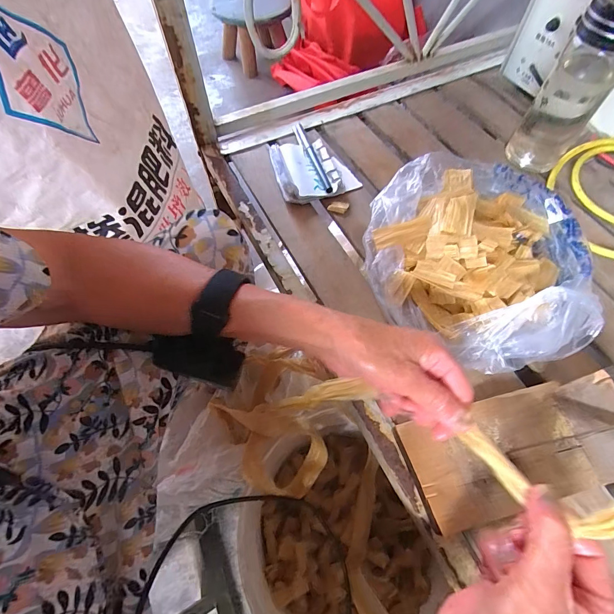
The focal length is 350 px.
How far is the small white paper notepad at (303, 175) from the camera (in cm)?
46.4
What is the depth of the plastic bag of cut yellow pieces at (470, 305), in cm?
37.4
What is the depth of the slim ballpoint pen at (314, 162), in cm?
47.5
